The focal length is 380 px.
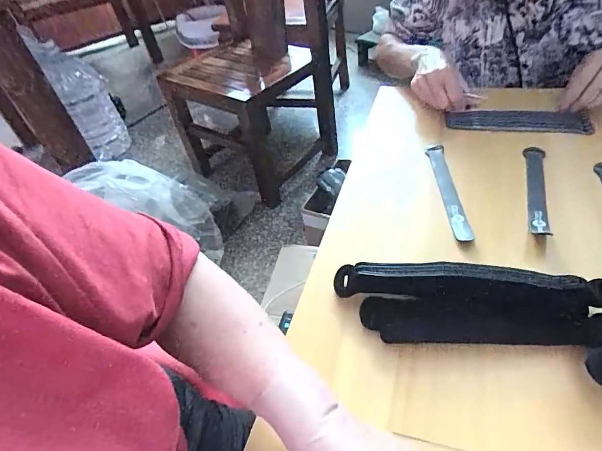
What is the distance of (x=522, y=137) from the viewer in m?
0.564

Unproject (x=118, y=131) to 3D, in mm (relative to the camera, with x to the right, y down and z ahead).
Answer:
(-802, -416, 1750)

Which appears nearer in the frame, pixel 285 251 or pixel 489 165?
pixel 489 165

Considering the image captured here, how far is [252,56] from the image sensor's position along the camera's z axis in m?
1.338

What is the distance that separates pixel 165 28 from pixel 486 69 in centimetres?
204.4

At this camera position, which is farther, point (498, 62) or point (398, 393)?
point (498, 62)

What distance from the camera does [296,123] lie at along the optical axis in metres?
1.935

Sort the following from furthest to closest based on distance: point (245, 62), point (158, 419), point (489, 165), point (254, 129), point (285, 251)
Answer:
point (254, 129) → point (245, 62) → point (285, 251) → point (489, 165) → point (158, 419)

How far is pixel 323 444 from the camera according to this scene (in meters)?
0.223

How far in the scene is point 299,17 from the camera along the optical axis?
131.1cm

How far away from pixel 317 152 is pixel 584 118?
1.102 m

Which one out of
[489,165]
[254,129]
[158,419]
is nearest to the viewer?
[158,419]

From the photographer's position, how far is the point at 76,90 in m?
1.531

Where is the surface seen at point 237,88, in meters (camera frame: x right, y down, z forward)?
(-0.189, -0.412, 1.168)

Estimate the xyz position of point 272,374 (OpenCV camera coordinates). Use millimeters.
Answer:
(-19, 99, 256)

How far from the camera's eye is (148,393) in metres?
0.205

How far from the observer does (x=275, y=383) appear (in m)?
0.252

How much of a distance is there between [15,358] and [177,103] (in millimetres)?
1296

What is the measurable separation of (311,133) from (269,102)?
1.111ft

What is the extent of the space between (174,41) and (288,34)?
1009 mm

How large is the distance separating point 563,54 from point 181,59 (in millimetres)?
2098

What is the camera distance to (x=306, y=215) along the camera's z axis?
1153 mm

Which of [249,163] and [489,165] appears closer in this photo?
[489,165]
